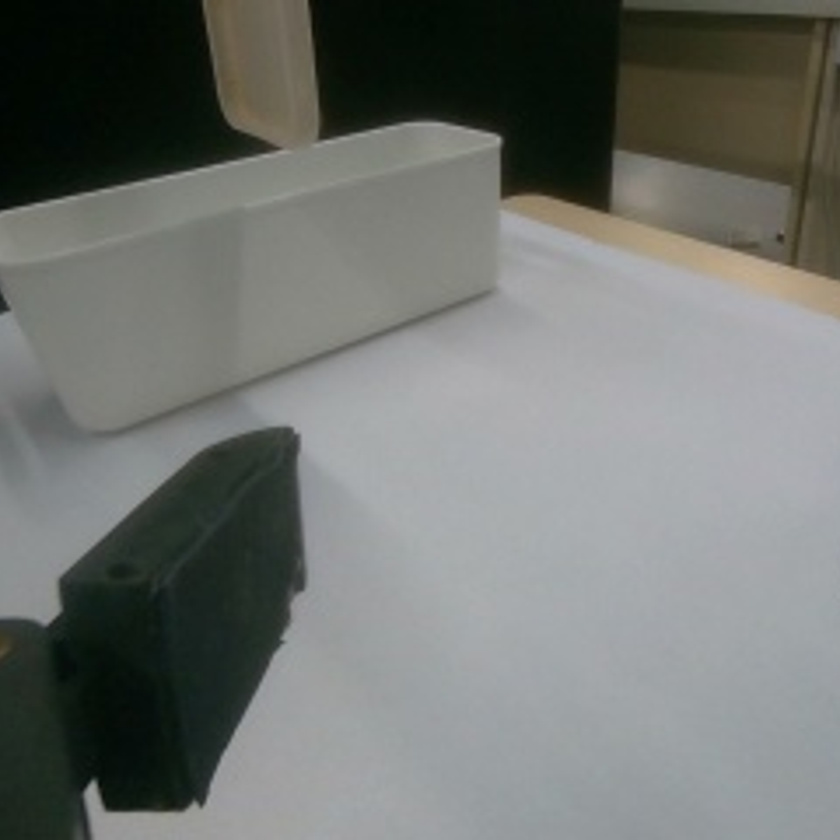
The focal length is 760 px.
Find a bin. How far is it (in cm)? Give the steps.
Position in the image: (243, 264)
Edge pixels: (23, 328), (498, 223)
Size in the image = √((498 − 23)² + (328 − 223)²) = 486 px
Real size ≈ 26.2 cm
Distance = focal length × real size ÷ size in the image = 760 × 26.2 ÷ 486 = 41.0 cm
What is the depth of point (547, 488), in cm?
32.6
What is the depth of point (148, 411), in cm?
38.4
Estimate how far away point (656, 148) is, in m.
1.973
